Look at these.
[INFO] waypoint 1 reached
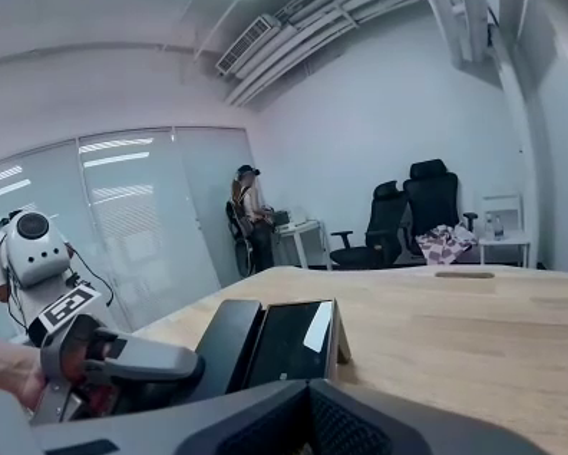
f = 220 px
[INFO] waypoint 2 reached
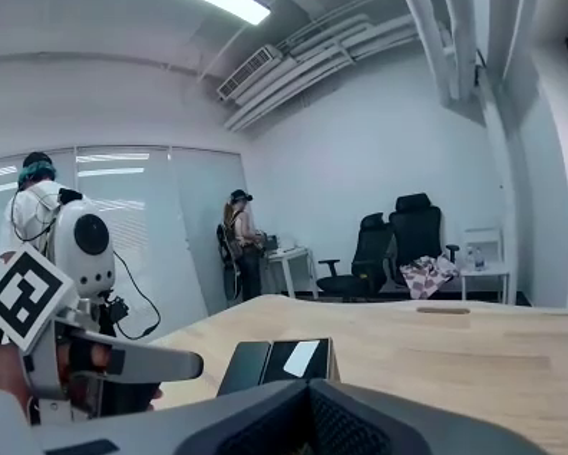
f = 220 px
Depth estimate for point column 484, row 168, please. 158 cm
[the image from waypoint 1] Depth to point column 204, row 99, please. 297 cm
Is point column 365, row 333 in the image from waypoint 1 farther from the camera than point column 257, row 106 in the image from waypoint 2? no
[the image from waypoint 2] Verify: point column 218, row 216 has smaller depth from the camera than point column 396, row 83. no
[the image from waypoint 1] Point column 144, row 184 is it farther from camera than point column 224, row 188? no
